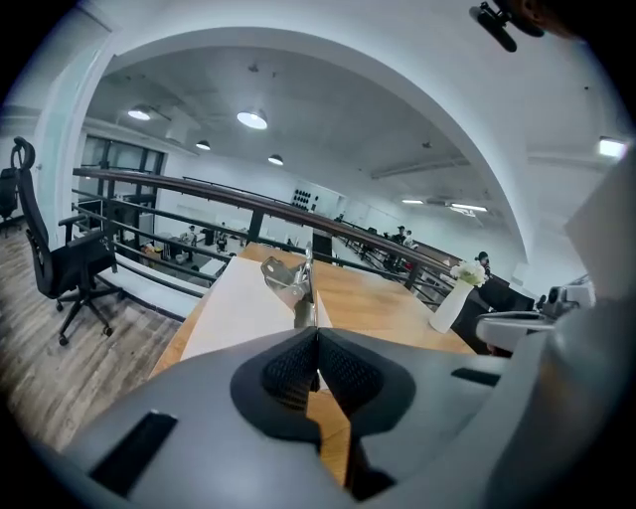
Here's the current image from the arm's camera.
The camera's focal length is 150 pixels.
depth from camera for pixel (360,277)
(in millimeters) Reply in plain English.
Pixel (360,277) has a depth from the camera of 800 millimeters.
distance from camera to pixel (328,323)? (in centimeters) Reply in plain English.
Looking through the camera, pixel (328,323) is about 31.3 centimeters away.
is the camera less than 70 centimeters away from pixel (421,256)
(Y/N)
N
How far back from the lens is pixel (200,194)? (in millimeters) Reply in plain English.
The range from the camera to pixel (200,194) is 707 millimeters.
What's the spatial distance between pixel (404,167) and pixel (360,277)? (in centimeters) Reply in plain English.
A string stretched from pixel (404,167) to pixel (360,277) would measure 540.5 centimeters.
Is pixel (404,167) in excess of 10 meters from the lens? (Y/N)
N
